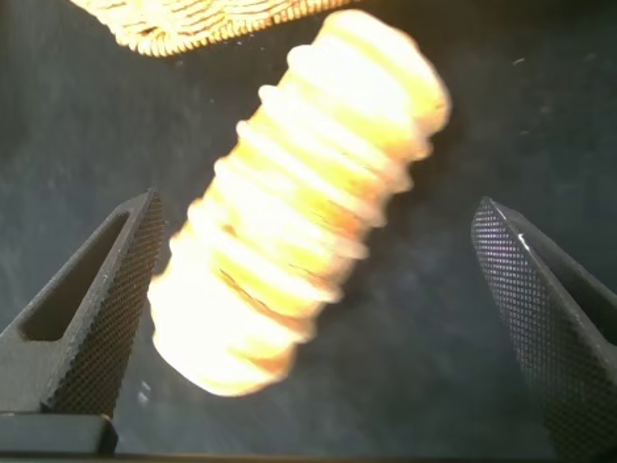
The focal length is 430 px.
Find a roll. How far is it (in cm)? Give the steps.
Pixel: (301, 240)
Edges: (185, 376), (401, 32)
Apparent span = √((401 − 185)² + (376 − 32)²) = 406 px
Actual span ≈ 14.1 cm
Depth = focal length × actual span / apparent span = 430 × 14.1 / 406 = 14.9 cm
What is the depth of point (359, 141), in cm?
13.4
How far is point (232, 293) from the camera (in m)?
0.144
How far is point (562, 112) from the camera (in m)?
0.153
